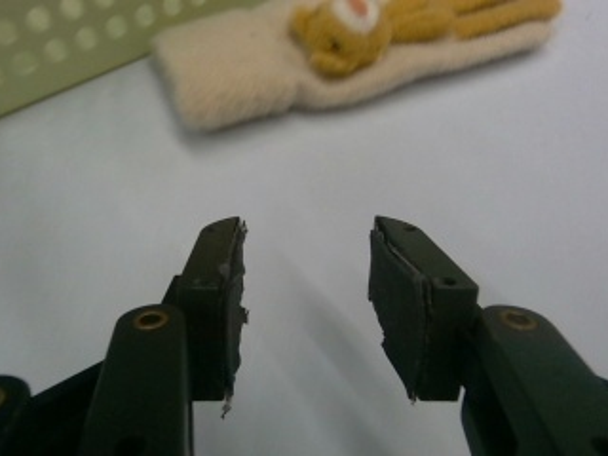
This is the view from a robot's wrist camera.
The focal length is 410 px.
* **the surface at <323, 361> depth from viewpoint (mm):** 137
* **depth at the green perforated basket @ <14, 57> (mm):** 171
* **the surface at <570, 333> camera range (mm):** 145
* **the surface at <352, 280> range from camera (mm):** 152
